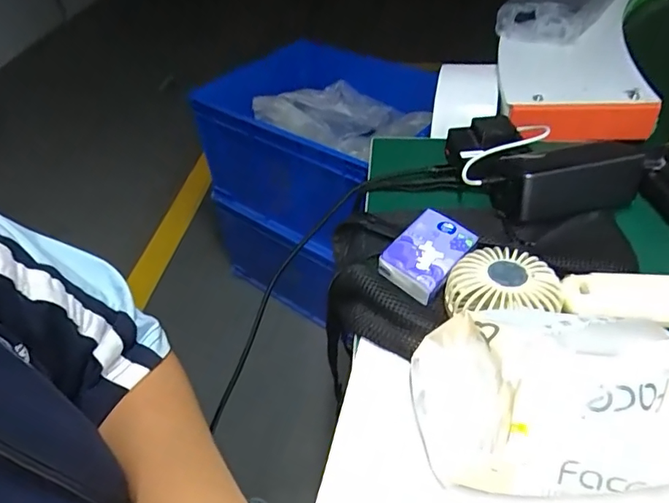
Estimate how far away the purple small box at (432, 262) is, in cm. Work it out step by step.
Endpoints: (452, 219), (398, 287)
Real size ≈ 7.5 cm
Size in the image = √((452 - 398)² + (287 - 219)²) = 87 px
Focal length ≈ 490 px
Distance from the camera = focal length × real size / size in the image = 490 × 7.5 / 87 = 42.2 cm
